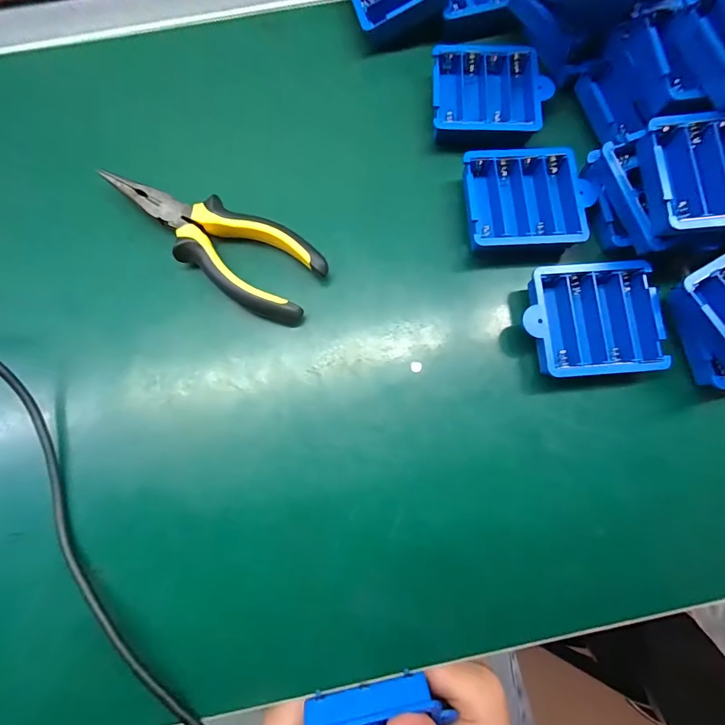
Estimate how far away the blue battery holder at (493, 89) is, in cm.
25.6
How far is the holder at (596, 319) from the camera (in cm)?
22.6
